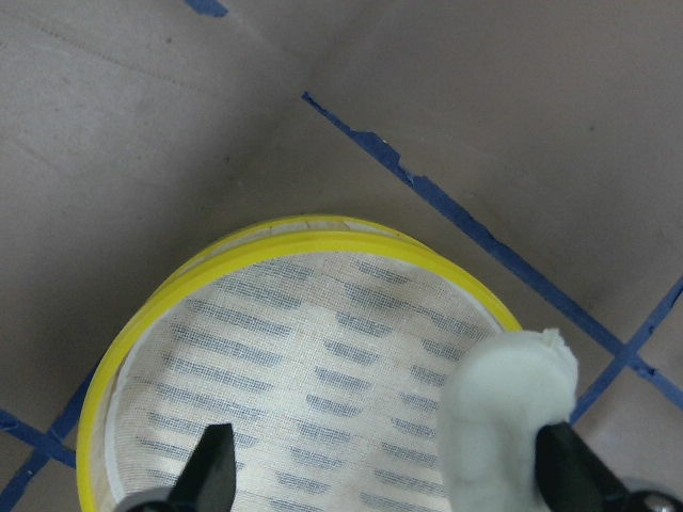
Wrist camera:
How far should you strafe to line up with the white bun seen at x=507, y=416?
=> 4 cm right
